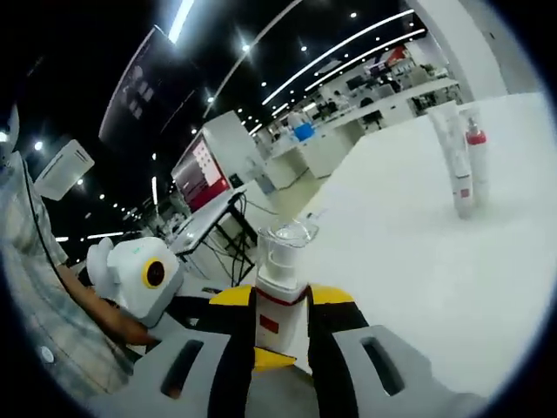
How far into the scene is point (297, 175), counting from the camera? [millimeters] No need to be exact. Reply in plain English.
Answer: The depth is 3989 millimeters.
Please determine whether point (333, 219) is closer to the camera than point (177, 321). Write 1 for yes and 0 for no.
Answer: 0
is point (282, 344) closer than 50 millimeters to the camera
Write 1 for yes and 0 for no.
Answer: 0
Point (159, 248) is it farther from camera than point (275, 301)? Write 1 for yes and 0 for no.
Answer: 1
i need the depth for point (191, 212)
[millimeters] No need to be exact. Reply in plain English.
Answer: Approximately 764 millimeters.
